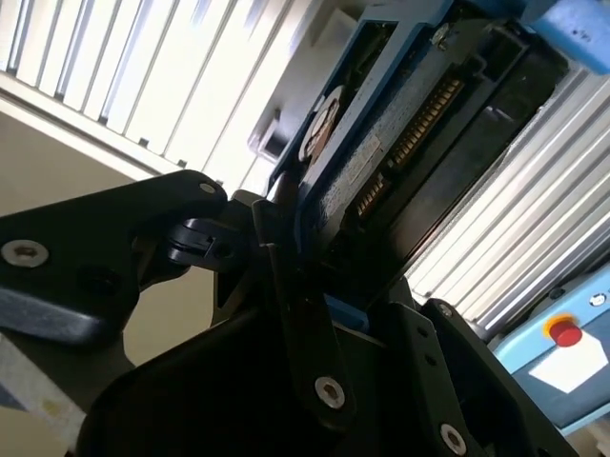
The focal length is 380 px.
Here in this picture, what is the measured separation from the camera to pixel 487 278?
0.44 m

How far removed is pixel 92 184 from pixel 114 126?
2.70 inches

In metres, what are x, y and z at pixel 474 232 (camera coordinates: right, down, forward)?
(0.187, 0.001, 0.415)

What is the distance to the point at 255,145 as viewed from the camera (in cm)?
36.0

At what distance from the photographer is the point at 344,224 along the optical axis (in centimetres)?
10.5

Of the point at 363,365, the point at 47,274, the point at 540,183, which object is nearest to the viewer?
the point at 47,274

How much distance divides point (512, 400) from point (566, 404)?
0.55m

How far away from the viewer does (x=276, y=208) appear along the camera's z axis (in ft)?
0.39

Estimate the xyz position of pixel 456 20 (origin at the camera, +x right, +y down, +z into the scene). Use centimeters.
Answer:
(3.9, -5.5, 9.7)

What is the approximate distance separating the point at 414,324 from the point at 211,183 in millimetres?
67

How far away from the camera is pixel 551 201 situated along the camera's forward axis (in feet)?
1.31

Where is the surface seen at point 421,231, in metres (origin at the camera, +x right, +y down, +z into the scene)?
(0.030, 0.000, 0.097)

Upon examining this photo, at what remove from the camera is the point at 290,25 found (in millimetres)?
315

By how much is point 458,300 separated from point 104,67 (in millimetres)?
450

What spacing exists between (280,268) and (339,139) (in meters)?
0.06

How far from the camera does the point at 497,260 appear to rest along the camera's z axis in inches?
17.05

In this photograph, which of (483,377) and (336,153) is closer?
(483,377)

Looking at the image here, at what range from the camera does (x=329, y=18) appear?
31.2 centimetres

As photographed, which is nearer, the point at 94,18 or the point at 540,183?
the point at 94,18

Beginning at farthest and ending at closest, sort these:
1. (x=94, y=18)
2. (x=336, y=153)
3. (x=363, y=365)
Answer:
(x=94, y=18)
(x=336, y=153)
(x=363, y=365)

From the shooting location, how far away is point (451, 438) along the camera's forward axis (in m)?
0.07

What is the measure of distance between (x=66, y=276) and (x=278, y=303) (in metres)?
0.04

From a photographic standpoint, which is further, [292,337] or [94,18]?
[94,18]
